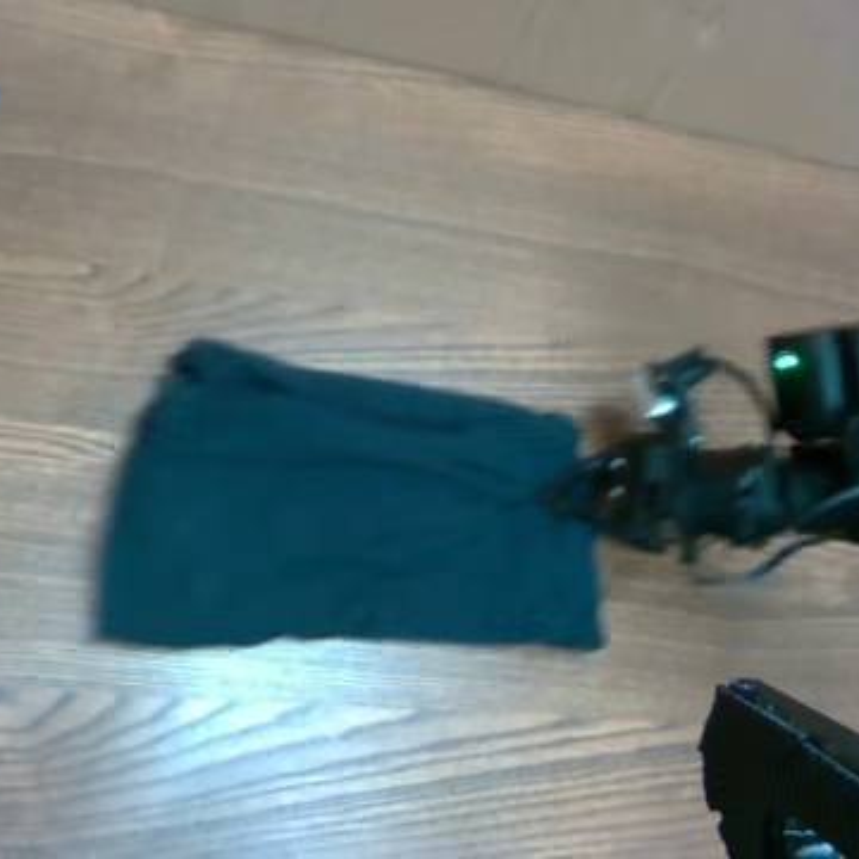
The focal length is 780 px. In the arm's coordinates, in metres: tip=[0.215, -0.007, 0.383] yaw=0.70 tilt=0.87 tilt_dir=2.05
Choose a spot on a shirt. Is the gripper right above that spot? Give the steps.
Shirt: pixel (344, 526)
Going straight down, the gripper lands at: (167, 733)
Gap right in the picture: about 0.101 m
Gap up in the picture: about 0.129 m
Picture right, in the arm's axes = (cos(yaw), sin(yaw)) = (cos(0.70), sin(0.70)) = (0.765, 0.644)
Picture up, in the arm's axes = (-sin(yaw), cos(yaw)) = (-0.644, 0.765)
Move = gap right * picture right + gap up * picture up = 0.101 * (0.765, 0.644) + 0.129 * (-0.644, 0.765) = (-0.006, 0.164) m
Goal = tip + move = (0.215, -0.007) + (-0.006, 0.164) = (0.209, 0.157) m
Distance to move = sqrt((-0.006)^2 + 0.164^2) = 0.164 m
Lined up (within 0.02 m)? 0.164 >= 0.02, so no
